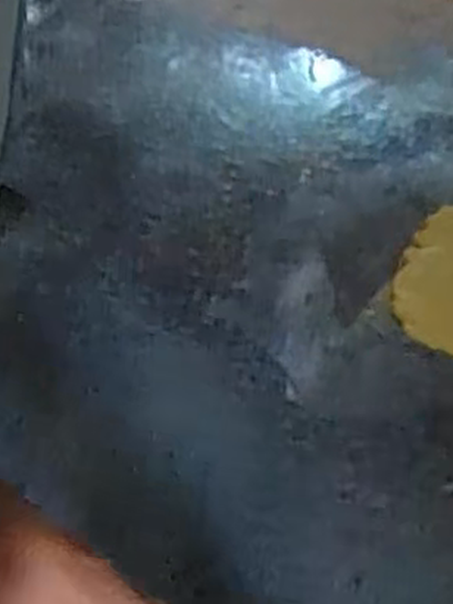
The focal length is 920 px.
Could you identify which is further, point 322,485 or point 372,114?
point 372,114

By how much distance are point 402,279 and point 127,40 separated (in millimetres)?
292

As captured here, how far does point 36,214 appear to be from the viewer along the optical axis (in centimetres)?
64.1

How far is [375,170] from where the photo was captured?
0.657 meters

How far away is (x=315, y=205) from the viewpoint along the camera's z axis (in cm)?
64.4

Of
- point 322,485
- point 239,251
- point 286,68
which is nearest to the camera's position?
point 322,485

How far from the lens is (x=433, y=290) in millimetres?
616

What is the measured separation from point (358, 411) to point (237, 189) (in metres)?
0.176

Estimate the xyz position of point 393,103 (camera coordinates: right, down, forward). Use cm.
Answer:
(12.1, -14.3, 67.9)

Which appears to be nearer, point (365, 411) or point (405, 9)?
point (365, 411)

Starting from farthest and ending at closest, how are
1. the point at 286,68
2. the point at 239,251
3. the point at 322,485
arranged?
the point at 286,68
the point at 239,251
the point at 322,485

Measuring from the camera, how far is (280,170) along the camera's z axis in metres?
0.654

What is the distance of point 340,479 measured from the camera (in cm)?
56.8

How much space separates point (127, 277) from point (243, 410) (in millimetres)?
119

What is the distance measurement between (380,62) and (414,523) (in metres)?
0.341

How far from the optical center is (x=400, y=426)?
58.1cm

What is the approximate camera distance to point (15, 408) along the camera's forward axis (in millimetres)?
585

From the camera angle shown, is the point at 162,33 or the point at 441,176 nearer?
the point at 441,176

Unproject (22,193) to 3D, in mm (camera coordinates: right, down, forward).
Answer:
(-143, -75, 648)

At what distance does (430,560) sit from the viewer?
54.6 cm

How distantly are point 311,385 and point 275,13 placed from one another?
306 mm

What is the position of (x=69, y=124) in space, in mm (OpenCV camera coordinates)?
(-115, -130, 682)

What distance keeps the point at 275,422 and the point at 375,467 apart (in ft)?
0.223
